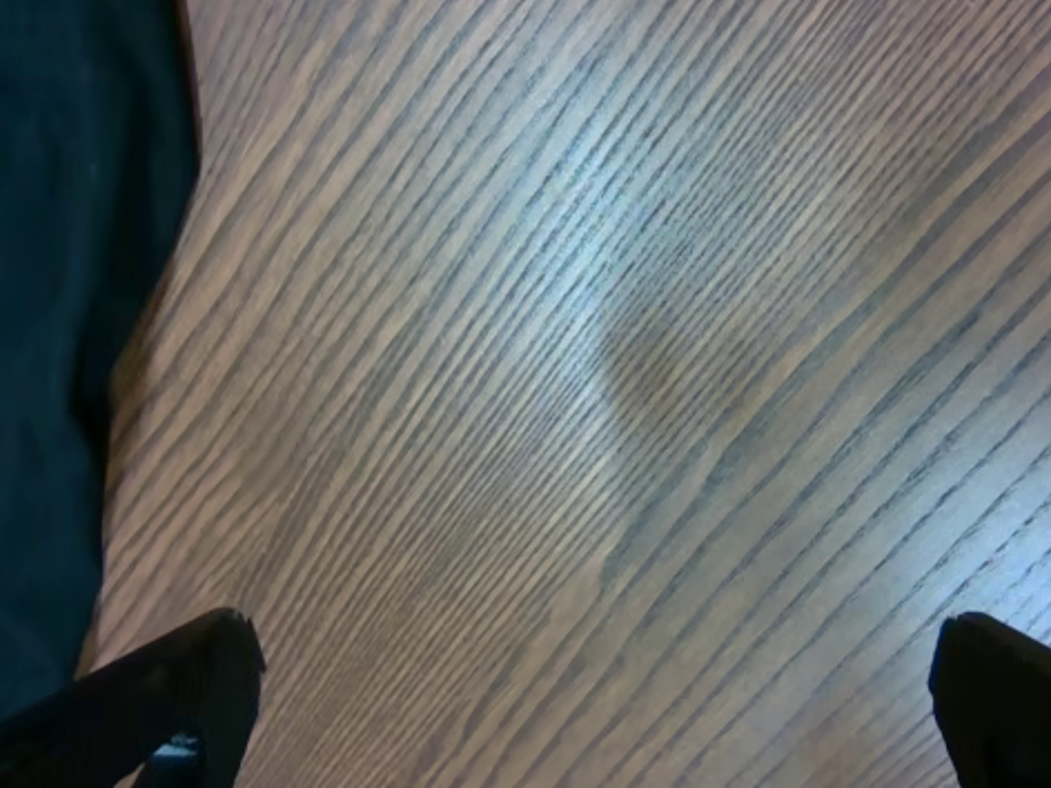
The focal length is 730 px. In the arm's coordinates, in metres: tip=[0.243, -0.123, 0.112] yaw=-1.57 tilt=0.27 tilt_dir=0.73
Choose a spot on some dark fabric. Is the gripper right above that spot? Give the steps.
Dark fabric: at (38, 94)
Where the gripper would land: (673, 411)
Gap right in the picture ≈ -0.205 m
Gap up in the picture ≈ 0.094 m
Picture right, in the arm's axes = (cos(yaw), sin(yaw)) = (cos(-1.57), sin(-1.57)) = (0.001, -1.000)
Picture up, in the arm's axes = (-sin(yaw), cos(yaw)) = (1.000, 0.001)
Move = gap right · picture right + gap up · picture up = -0.205 · (0.001, -1.000) + 0.094 · (1.000, 0.001) = (0.094, 0.205) m
New position = tip + move = (0.243, -0.123) + (0.094, 0.205) = (0.337, 0.082) m
Length of the move = √(0.094² + 0.205²) = 0.226 m
Lined up (within 0.02 m)? 0.226 ≥ 0.02, so no
